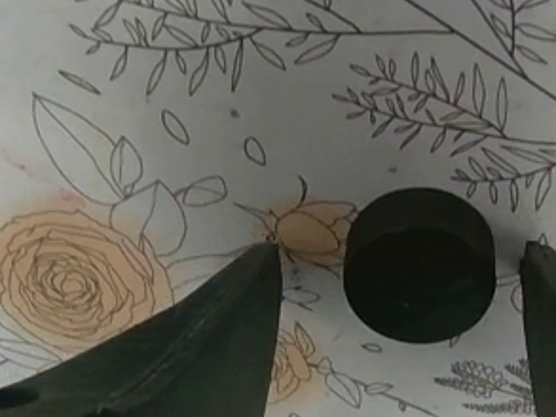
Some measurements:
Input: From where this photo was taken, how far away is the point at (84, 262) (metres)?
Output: It's 0.167 m away.
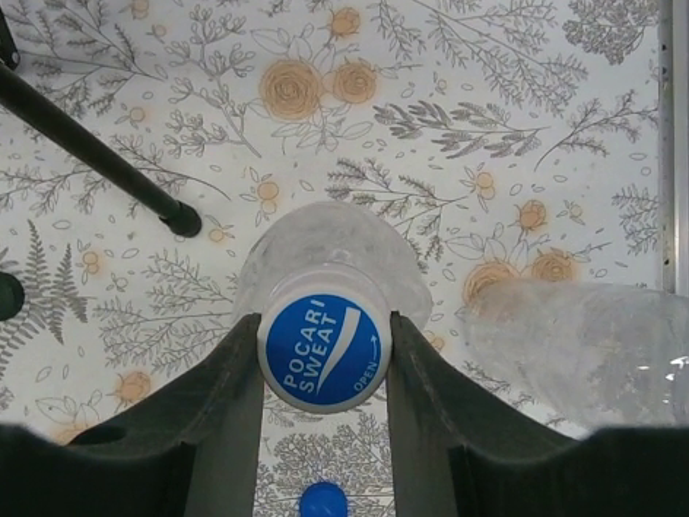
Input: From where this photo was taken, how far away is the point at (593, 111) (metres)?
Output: It's 0.378 m away.
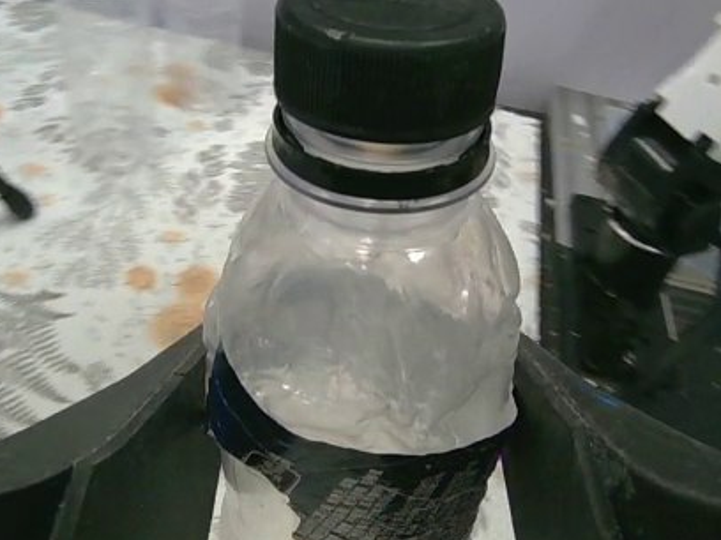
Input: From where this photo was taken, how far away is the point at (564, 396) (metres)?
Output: It's 0.103 m away.
